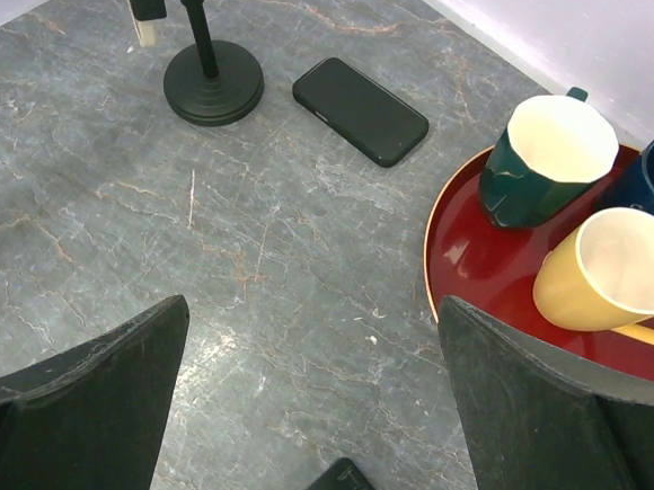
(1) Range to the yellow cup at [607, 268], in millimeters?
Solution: 321 mm
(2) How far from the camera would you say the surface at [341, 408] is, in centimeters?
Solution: 37.3 cm
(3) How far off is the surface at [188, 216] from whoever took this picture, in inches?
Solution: 17.5 in
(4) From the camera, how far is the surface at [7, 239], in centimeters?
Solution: 43.3 cm
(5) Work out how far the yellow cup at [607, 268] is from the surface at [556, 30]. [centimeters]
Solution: 31.5 cm
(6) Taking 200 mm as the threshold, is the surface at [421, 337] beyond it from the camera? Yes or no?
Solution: yes
